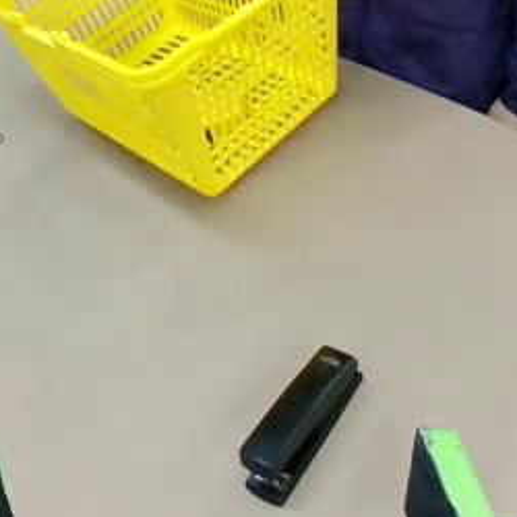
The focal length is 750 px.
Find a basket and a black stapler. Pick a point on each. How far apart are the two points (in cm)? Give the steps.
Basket: at (176, 15), depth ≈ 93.0 cm
Black stapler: at (300, 422), depth ≈ 50.2 cm
Difference across the image ≈ 40.8 cm
Depth difference = 93.0 − 50.2 = 42.8 cm
Distance = √(difference across the image² + depth difference²) = √(40.8² + 42.8²) = 59.1 cm
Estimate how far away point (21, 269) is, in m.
0.75
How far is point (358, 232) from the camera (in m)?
0.65
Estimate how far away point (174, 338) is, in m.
0.64
